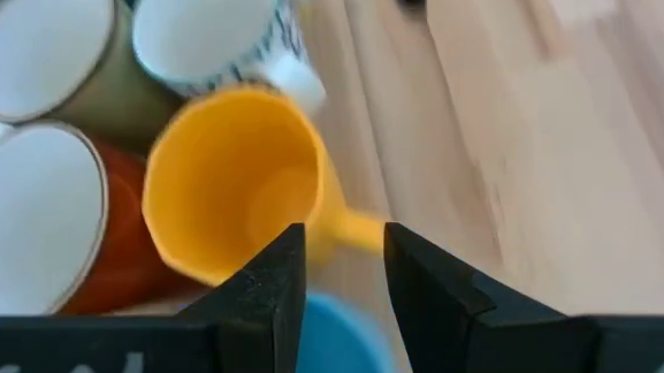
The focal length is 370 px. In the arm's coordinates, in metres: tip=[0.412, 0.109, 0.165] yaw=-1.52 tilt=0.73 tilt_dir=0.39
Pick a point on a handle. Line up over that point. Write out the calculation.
Handle: pixel (289, 74)
Going straight down, the gripper lands at: (373, 254)
Error right in the image: about -0.033 m
Error up in the image: about 0.080 m
Image right, in the arm's axes = (cos(yaw), sin(yaw)) = (cos(-1.52), sin(-1.52)) = (0.051, -0.999)
Image up, in the arm's axes = (-sin(yaw), cos(yaw)) = (0.999, 0.051)
Move = error right * image right + error up * image up = -0.033 * (0.051, -0.999) + 0.080 * (0.999, 0.051) = (0.078, 0.037) m
Target = tip + move = (0.412, 0.109) + (0.078, 0.037) = (0.490, 0.146) m
Distance to move = sqrt(0.078^2 + 0.037^2) = 0.086 m
Already lined up (within 0.02 m)? 0.086 >= 0.02, so no
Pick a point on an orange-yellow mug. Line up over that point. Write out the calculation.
Orange-yellow mug: pixel (241, 177)
Going straight down, the gripper lands at: (373, 254)
Error right in the image: about -0.079 m
Error up in the image: about 0.048 m
Image right, in the arm's axes = (cos(yaw), sin(yaw)) = (cos(-1.52), sin(-1.52)) = (0.051, -0.999)
Image up, in the arm's axes = (-sin(yaw), cos(yaw)) = (0.999, 0.051)
Move = error right * image right + error up * image up = -0.079 * (0.051, -0.999) + 0.048 * (0.999, 0.051) = (0.044, 0.081) m
Target = tip + move = (0.412, 0.109) + (0.044, 0.081) = (0.456, 0.190) m
Distance to move = sqrt(0.044^2 + 0.081^2) = 0.092 m
Already lined up (within 0.02 m)? 0.092 >= 0.02, so no
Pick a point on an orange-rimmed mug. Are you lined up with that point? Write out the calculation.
Orange-rimmed mug: pixel (54, 254)
Going straight down, the gripper lands at: (373, 254)
Error right in the image: about -0.120 m
Error up in the image: about -0.002 m
Image right, in the arm's axes = (cos(yaw), sin(yaw)) = (cos(-1.52), sin(-1.52)) = (0.051, -0.999)
Image up, in the arm's axes = (-sin(yaw), cos(yaw)) = (0.999, 0.051)
Move = error right * image right + error up * image up = -0.120 * (0.051, -0.999) + (-0.002) * (0.999, 0.051) = (-0.008, 0.120) m
Target = tip + move = (0.412, 0.109) + (-0.008, 0.120) = (0.404, 0.229) m
Distance to move = sqrt((-0.008)^2 + 0.120^2) = 0.120 m
Lined up (within 0.02 m)? 0.120 >= 0.02, so no
